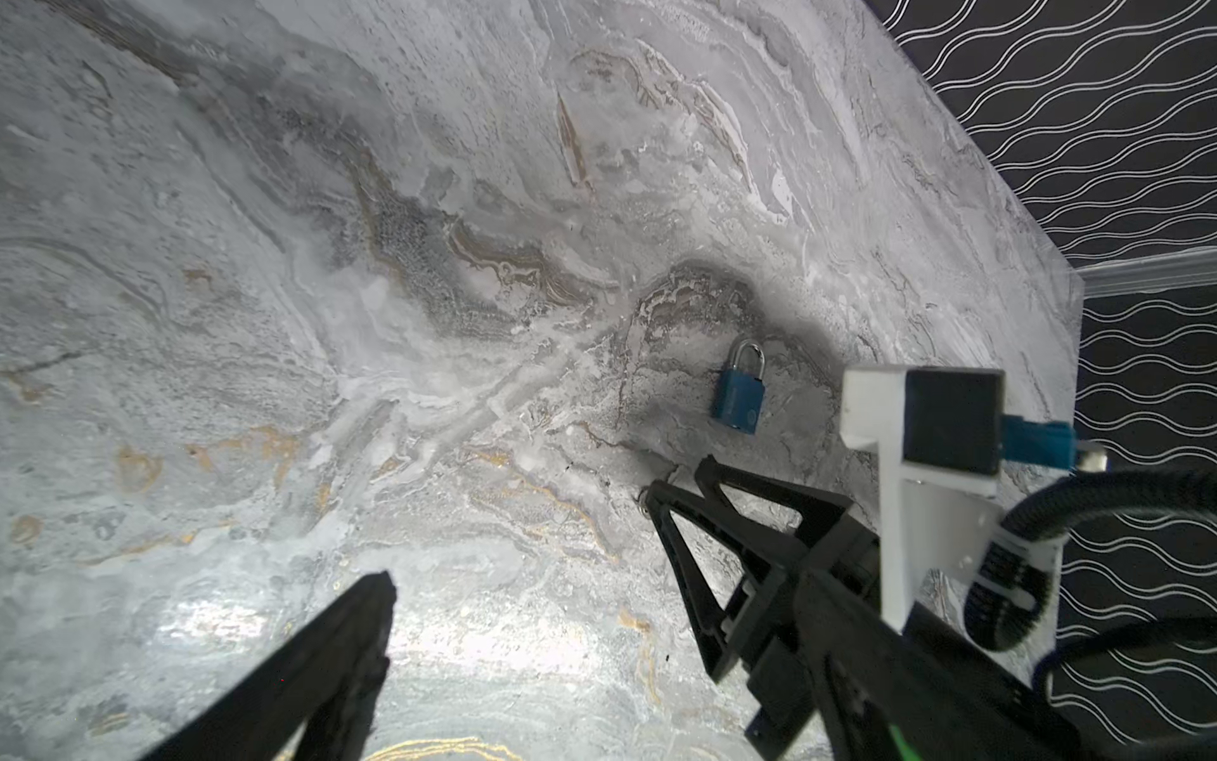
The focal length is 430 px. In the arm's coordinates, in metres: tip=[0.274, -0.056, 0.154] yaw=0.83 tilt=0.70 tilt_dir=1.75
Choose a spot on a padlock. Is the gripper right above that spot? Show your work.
Padlock: pixel (738, 399)
Spot straight below the gripper: (468, 480)
Gap right in the image: about 0.179 m
Gap up in the image: about 0.038 m
Image right, in the arm's axes = (cos(yaw), sin(yaw)) = (cos(0.83), sin(0.83)) = (0.675, 0.738)
Image up, in the arm's axes = (-sin(yaw), cos(yaw)) = (-0.738, 0.675)
Move = gap right * image right + gap up * image up = 0.179 * (0.675, 0.738) + 0.038 * (-0.738, 0.675) = (0.093, 0.158) m
Target = tip + move = (0.274, -0.056) + (0.093, 0.158) = (0.367, 0.102) m
Length of the move = sqrt(0.093^2 + 0.158^2) = 0.183 m
Lined up (within 0.02 m)? 0.183 >= 0.02, so no
